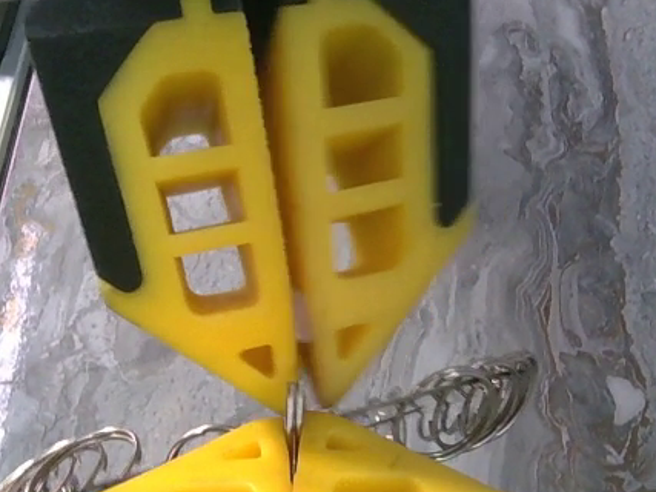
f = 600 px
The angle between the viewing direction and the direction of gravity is 26 deg.
